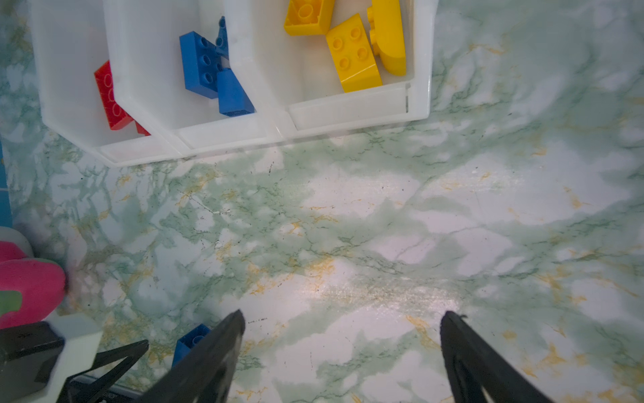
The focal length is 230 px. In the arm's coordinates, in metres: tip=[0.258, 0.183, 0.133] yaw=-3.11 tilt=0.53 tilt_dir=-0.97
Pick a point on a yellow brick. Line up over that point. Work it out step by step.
Yellow brick: at (347, 41)
Spot straight below the gripper: (376, 249)
Error right in the picture ≈ -0.021 m
Error up in the picture ≈ 0.168 m
Picture right, in the arm's axes = (cos(yaw), sin(yaw)) = (cos(-3.11), sin(-3.11)) = (-1.000, -0.032)
Picture up, in the arm's axes = (-sin(yaw), cos(yaw)) = (0.032, -1.000)
Move = error right * picture right + error up * picture up = -0.021 * (-1.000, -0.032) + 0.168 * (0.032, -1.000) = (0.026, -0.167) m
Target = tip + move = (0.258, 0.183) + (0.026, -0.167) = (0.284, 0.016) m
Length of the move = sqrt(0.026^2 + (-0.167)^2) = 0.169 m
Lined up to begin with (within 0.02 m)? 0.169 >= 0.02, so no
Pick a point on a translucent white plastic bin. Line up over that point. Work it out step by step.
Translucent white plastic bin: at (84, 44)
Spot straight below the gripper: (376, 249)
Error right in the picture ≈ -0.316 m
Error up in the picture ≈ 0.203 m
Picture right, in the arm's axes = (cos(yaw), sin(yaw)) = (cos(-3.11), sin(-3.11)) = (-1.000, -0.032)
Picture up, in the arm's axes = (-sin(yaw), cos(yaw)) = (0.032, -1.000)
Move = error right * picture right + error up * picture up = -0.316 * (-1.000, -0.032) + 0.203 * (0.032, -1.000) = (0.322, -0.193) m
Target = tip + move = (0.258, 0.183) + (0.322, -0.193) = (0.580, -0.010) m
Length of the move = sqrt(0.322^2 + (-0.193)^2) = 0.375 m
Lined up to begin with (within 0.02 m)? 0.375 >= 0.02, so no
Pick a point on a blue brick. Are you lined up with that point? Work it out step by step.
Blue brick: at (200, 57)
Spot straight below the gripper: (376, 249)
Error right in the picture ≈ -0.167 m
Error up in the picture ≈ 0.173 m
Picture right, in the arm's axes = (cos(yaw), sin(yaw)) = (cos(-3.11), sin(-3.11)) = (-1.000, -0.032)
Picture up, in the arm's axes = (-sin(yaw), cos(yaw)) = (0.032, -1.000)
Move = error right * picture right + error up * picture up = -0.167 * (-1.000, -0.032) + 0.173 * (0.032, -1.000) = (0.173, -0.168) m
Target = tip + move = (0.258, 0.183) + (0.173, -0.168) = (0.431, 0.015) m
Length of the move = sqrt(0.173^2 + (-0.168)^2) = 0.241 m
Lined up (within 0.02 m)? 0.241 >= 0.02, so no
